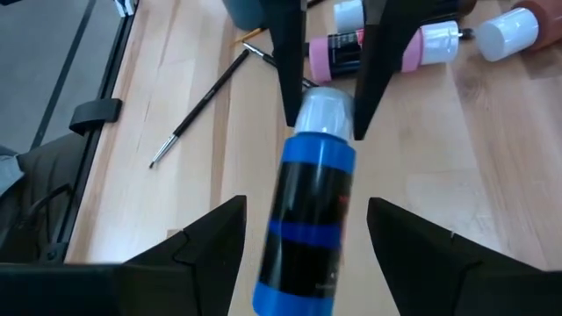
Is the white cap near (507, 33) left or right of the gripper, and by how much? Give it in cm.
Right 13.3 centimetres.
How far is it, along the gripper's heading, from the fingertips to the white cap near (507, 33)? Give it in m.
0.100 metres.
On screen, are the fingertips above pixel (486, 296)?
Yes.
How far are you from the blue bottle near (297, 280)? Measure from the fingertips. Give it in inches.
1.1 inches.
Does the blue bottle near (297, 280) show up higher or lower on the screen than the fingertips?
Lower.
